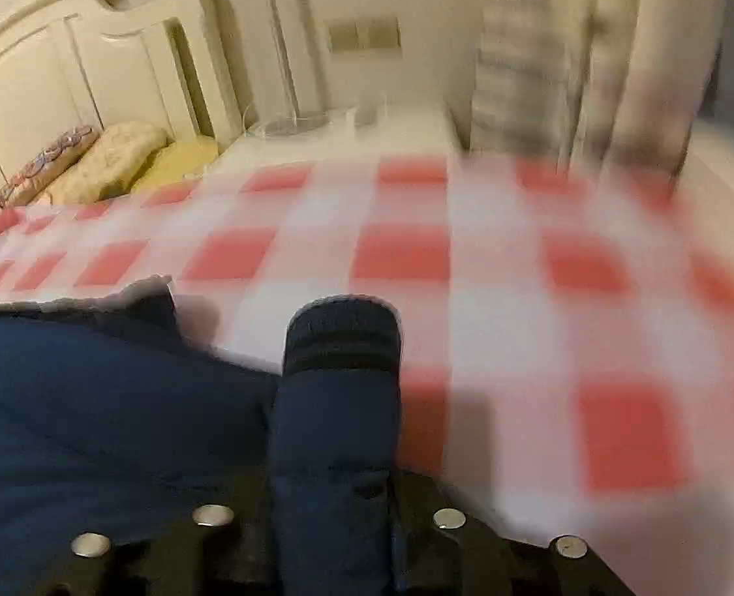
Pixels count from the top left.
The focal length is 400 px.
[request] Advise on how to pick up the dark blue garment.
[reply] Pinch a fold of its soft fabric firmly and lift it slowly so it doesn't drag the bedding along.
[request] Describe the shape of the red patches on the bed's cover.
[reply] The red patches are roughly square, forming a checked pattern.
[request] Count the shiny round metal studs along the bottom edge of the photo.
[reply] There are four shiny round studs along the bottom edge.
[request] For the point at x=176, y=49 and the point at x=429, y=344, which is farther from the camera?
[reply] The point at x=176, y=49.
